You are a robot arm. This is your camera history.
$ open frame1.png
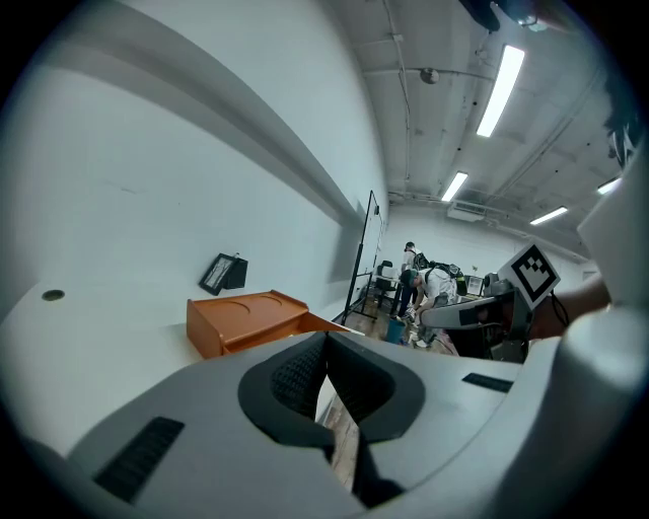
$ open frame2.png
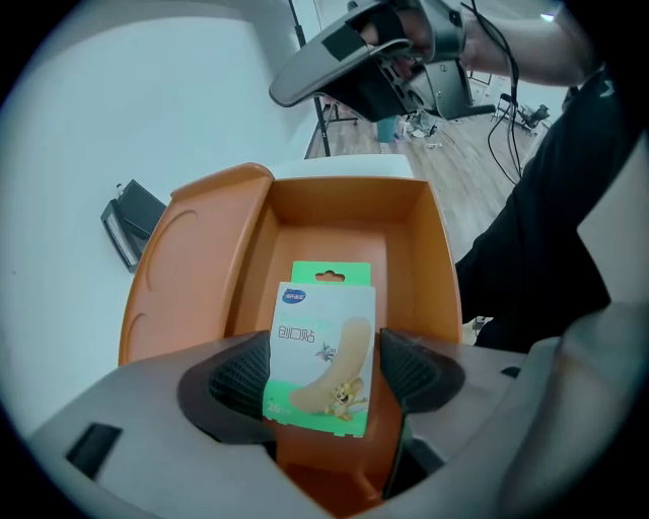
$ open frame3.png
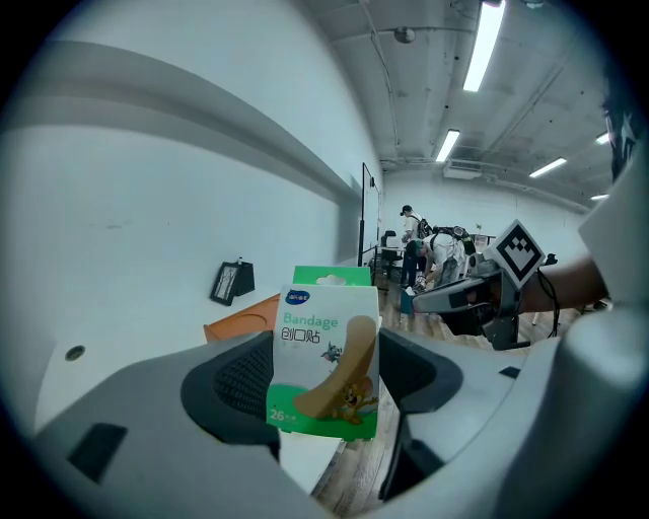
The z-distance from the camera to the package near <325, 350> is 0.3 ft.
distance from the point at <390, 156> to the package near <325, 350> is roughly 17.4 ft
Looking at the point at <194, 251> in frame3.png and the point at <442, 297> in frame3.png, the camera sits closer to the point at <442, 297> in frame3.png.
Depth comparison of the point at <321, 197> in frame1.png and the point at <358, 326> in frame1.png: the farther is the point at <358, 326> in frame1.png.
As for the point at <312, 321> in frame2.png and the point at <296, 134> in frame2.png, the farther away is the point at <296, 134> in frame2.png.
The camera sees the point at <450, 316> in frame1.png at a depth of 0.5 ft.
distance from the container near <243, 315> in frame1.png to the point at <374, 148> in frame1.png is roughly 9.3 ft
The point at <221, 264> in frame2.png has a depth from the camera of 0.3 ft.
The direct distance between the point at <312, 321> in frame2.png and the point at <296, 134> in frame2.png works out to 6.2 ft.
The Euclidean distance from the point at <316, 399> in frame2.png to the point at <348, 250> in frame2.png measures 0.4 ft.
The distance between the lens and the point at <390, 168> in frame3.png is 15.2 ft.
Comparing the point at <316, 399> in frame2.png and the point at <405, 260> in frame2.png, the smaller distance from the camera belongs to the point at <316, 399> in frame2.png.
